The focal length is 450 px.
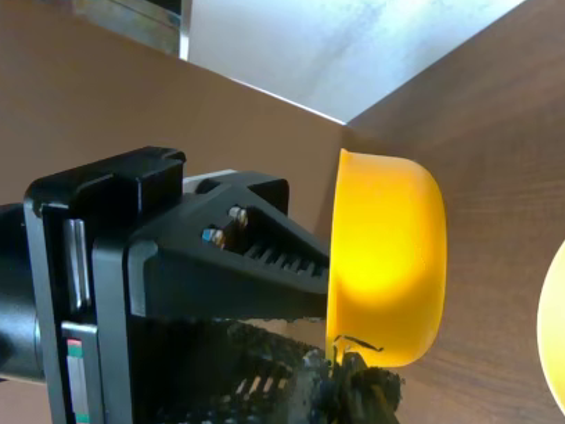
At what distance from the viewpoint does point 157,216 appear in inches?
4.98

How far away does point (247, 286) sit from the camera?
0.384 ft

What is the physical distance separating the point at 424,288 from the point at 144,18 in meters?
1.040

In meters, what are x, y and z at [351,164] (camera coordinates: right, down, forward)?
(0.018, -0.012, 0.115)

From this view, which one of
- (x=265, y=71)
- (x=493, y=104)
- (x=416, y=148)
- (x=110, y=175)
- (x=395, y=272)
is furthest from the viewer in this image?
(x=265, y=71)

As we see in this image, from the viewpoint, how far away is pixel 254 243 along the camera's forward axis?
0.505 ft

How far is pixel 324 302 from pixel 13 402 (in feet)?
2.872

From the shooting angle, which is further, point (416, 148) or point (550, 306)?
point (416, 148)

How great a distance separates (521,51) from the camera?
44.2 centimetres

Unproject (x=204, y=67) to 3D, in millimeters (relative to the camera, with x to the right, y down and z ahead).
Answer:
(-154, -291, 927)

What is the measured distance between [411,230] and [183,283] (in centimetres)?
5.7

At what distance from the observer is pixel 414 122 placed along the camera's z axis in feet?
2.102

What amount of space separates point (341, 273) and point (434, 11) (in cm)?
54.0

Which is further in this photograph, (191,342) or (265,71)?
(265,71)

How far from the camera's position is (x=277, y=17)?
671 millimetres

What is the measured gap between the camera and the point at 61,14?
0.897 m

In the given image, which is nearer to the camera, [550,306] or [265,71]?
[550,306]

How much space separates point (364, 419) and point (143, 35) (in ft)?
3.451

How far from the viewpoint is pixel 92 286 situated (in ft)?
0.398

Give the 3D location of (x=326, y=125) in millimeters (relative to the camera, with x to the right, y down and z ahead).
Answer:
(96, -187, 968)

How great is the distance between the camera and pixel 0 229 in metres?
0.149

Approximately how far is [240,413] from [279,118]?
856 millimetres

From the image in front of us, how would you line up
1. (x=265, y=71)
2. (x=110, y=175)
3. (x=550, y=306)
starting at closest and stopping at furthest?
(x=110, y=175), (x=550, y=306), (x=265, y=71)
